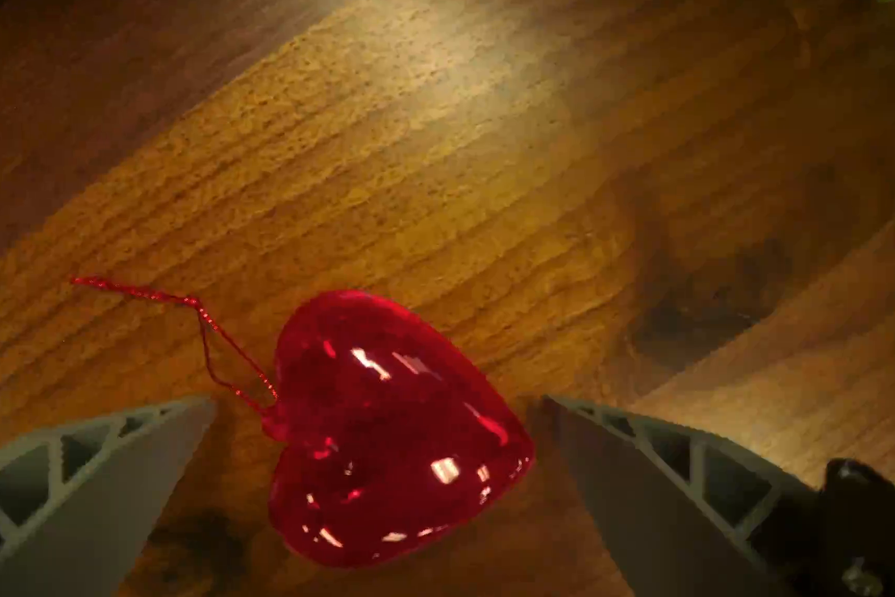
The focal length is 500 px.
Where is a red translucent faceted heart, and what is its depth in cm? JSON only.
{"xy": [402, 439], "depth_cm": 10.6}
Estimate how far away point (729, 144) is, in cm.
12.0
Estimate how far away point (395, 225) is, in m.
0.13
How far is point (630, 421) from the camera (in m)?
0.09
